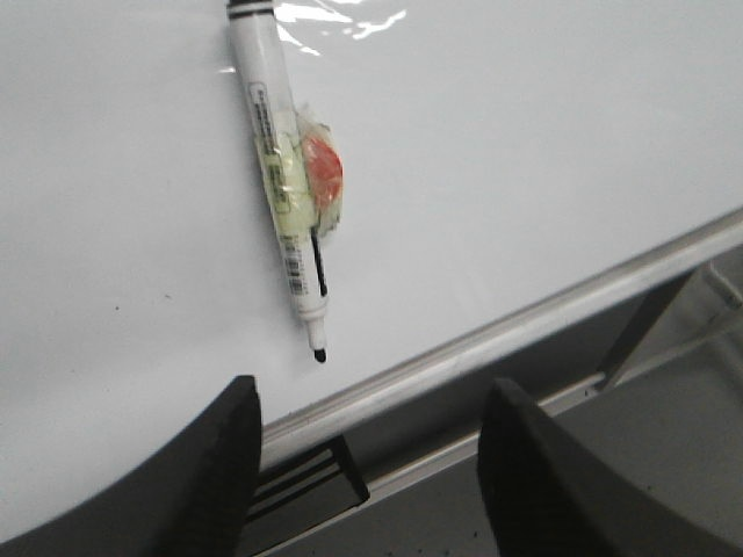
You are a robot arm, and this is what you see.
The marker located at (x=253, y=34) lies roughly 125 mm from the fingertips.
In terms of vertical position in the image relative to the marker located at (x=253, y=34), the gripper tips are further down.
